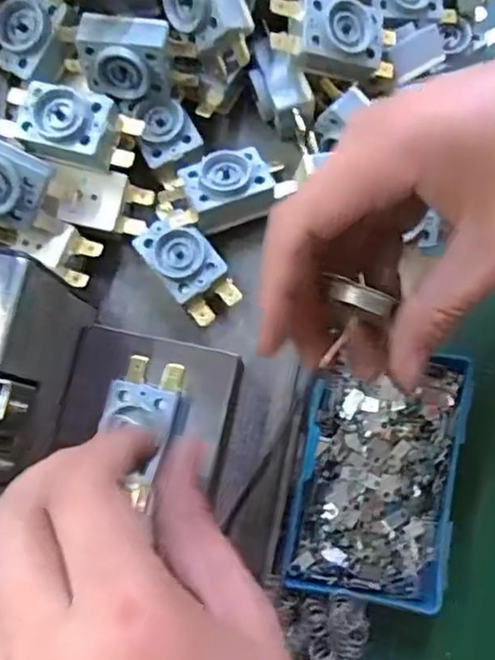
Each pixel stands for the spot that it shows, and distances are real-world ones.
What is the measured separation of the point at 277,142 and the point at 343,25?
59 millimetres

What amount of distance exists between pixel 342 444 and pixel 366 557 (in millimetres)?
52

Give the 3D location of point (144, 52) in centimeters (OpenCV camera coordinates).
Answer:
(-4.3, -11.7, 26.8)

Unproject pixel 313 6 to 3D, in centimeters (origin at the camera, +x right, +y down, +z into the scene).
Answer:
(2.8, -13.7, 26.5)

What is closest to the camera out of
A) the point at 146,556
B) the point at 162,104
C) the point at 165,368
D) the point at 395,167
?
the point at 146,556

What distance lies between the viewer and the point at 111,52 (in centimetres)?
26.6

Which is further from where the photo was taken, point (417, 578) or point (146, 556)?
point (417, 578)

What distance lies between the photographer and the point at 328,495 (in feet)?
0.945

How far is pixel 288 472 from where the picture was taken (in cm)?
28.6

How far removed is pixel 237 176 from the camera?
27.7cm

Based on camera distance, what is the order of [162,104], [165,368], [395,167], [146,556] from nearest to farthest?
1. [146,556]
2. [395,167]
3. [165,368]
4. [162,104]

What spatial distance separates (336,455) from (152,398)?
0.317ft

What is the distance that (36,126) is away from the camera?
267 mm

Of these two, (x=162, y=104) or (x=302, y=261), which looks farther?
(x=162, y=104)

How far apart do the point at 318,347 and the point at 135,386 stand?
0.257 ft

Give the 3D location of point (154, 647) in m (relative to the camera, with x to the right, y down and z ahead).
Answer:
(-0.022, 0.075, 0.145)

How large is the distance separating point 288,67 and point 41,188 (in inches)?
4.74

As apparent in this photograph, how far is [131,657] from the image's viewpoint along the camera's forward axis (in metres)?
0.144

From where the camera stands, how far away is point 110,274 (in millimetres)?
296

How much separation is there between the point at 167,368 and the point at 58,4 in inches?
6.39

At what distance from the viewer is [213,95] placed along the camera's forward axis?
0.951 feet

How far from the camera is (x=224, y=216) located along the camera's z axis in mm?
279

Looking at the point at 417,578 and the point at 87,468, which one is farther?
the point at 417,578
